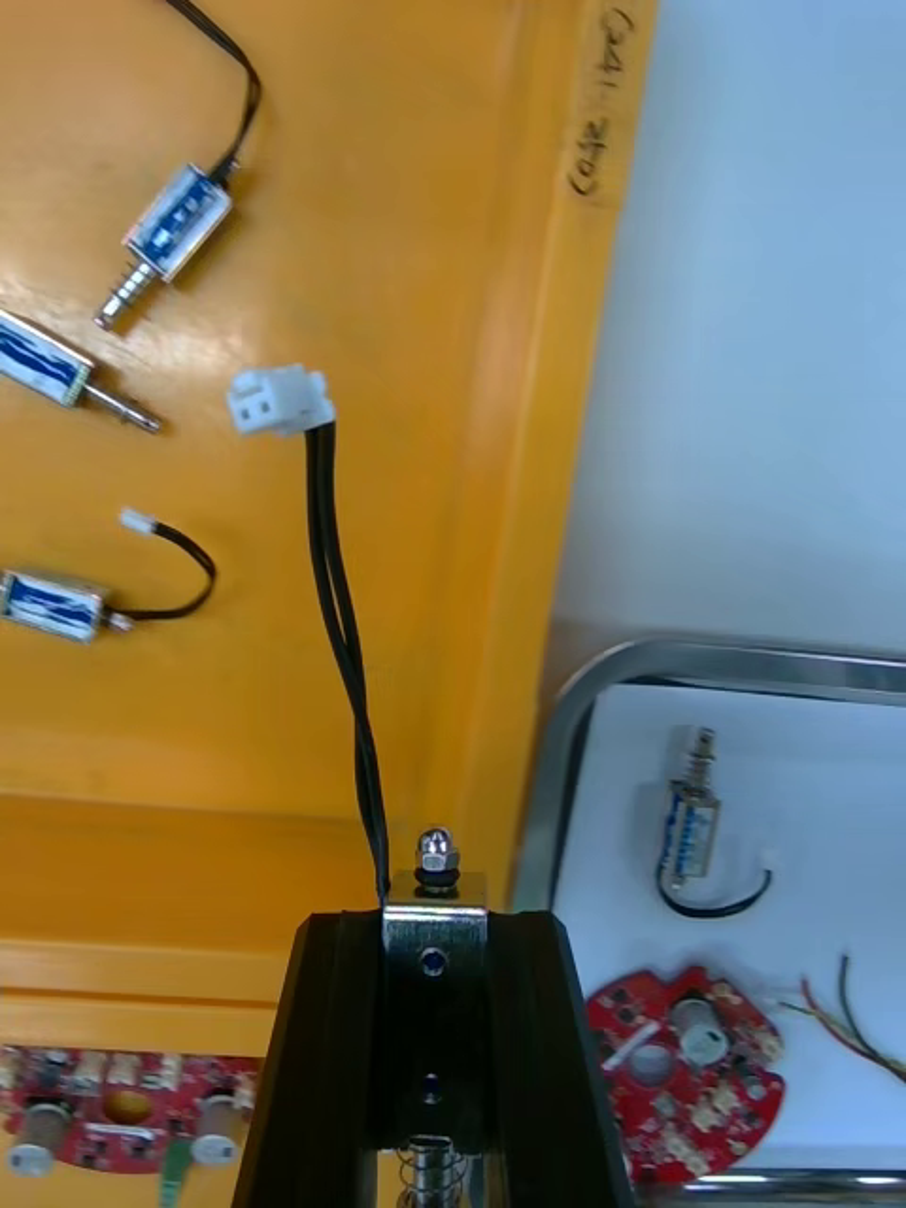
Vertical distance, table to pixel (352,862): 0.021 meters
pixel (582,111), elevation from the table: 0.071 meters
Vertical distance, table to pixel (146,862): 0.029 meters
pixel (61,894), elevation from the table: 0.046 meters
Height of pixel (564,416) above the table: 0.068 meters
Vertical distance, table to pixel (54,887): 0.043 meters
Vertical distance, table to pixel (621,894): 0.000 meters
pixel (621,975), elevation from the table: 0.000 meters
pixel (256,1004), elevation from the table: 0.064 meters
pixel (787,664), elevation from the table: 0.030 meters
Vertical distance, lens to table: 0.245 meters
